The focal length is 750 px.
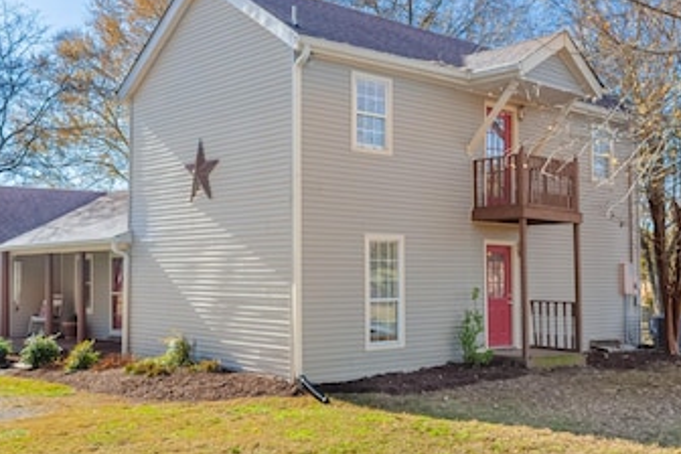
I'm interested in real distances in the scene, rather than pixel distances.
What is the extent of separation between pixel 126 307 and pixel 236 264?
3.67 m

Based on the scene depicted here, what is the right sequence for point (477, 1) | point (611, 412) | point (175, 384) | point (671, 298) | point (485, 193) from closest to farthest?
point (611, 412), point (175, 384), point (485, 193), point (671, 298), point (477, 1)

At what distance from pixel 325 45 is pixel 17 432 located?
6698 millimetres

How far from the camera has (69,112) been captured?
26.4 metres

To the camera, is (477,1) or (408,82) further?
(477,1)

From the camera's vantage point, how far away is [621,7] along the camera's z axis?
16132 mm

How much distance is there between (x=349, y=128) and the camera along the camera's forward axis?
38.6ft

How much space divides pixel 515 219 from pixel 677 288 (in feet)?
17.2

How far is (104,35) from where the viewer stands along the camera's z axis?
24847 millimetres

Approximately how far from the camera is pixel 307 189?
11171 mm

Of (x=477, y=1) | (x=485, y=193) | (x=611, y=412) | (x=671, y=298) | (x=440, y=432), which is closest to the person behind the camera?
(x=440, y=432)

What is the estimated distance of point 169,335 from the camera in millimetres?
13543

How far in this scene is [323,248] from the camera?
11309 mm

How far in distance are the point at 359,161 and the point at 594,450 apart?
6.00 meters

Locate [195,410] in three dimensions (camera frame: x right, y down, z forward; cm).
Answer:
(-184, 232, 954)

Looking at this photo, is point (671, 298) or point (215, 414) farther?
point (671, 298)

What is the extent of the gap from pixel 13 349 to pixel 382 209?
9626mm

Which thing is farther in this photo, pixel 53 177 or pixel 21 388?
pixel 53 177

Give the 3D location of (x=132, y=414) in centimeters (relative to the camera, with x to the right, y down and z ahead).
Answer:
(-259, 233, 935)

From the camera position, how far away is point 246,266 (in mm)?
11983

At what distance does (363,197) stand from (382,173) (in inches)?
22.6

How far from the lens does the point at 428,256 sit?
41.5 ft

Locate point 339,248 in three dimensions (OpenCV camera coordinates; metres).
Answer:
(-0.02, 0.32, 11.53)
